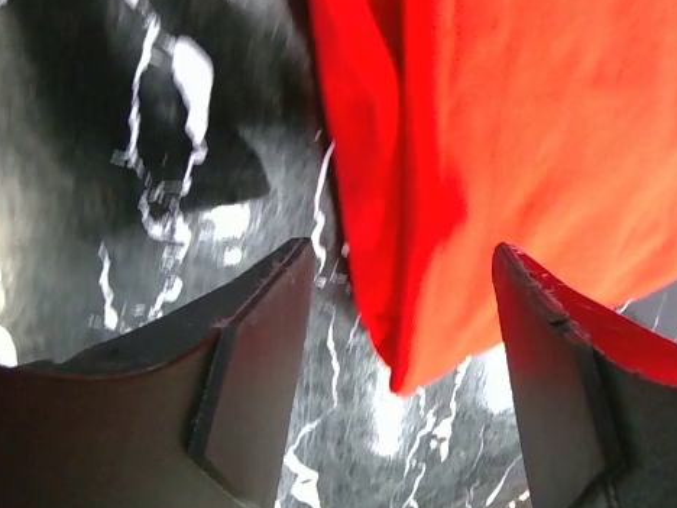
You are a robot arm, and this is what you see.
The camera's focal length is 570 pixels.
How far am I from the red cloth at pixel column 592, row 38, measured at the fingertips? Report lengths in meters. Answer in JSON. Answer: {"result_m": 0.083}
